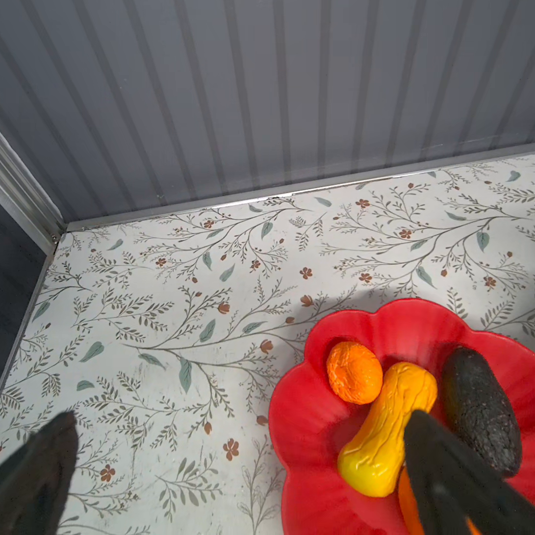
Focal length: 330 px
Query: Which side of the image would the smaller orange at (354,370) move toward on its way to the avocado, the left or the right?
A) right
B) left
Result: A
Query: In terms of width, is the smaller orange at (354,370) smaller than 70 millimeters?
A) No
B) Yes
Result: B
